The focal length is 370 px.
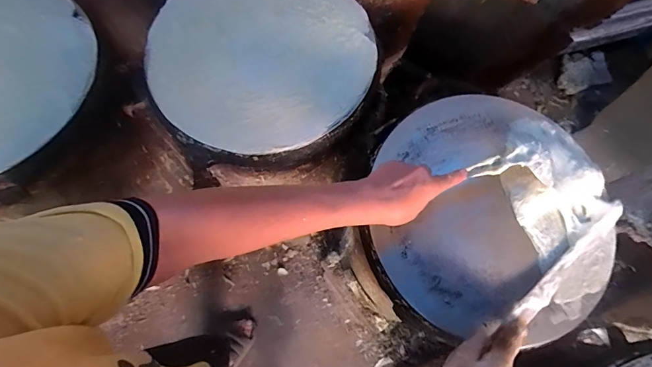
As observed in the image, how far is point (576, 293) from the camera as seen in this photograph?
1.705ft

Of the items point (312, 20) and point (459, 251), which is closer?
point (459, 251)

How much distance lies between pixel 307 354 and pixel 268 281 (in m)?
0.267

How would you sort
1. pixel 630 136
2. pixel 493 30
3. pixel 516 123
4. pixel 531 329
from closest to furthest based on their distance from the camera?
1. pixel 531 329
2. pixel 516 123
3. pixel 493 30
4. pixel 630 136

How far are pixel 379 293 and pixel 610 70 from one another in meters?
1.573

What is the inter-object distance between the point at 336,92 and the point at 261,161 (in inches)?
6.27

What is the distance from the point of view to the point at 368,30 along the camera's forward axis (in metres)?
0.632

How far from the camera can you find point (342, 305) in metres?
1.256

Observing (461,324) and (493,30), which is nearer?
(461,324)

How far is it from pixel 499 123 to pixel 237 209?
1.463ft

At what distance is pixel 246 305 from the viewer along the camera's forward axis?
1.258 m

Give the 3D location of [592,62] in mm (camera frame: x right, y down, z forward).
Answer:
(1154, -523, 1579)

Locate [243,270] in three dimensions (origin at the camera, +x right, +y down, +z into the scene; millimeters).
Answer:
(-279, 295, 1288)

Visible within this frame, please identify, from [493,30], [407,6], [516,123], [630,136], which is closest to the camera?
[516,123]

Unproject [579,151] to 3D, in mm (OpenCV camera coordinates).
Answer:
(400, -50, 578)

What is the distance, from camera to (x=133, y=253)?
0.286 meters

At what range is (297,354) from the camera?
1.223m

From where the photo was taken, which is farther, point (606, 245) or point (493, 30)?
point (493, 30)

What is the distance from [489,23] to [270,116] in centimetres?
89.3

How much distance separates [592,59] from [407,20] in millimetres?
1163

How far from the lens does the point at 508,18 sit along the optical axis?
1.095 meters

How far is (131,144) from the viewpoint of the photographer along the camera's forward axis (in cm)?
71.8

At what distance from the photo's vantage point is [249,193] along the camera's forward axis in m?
0.364
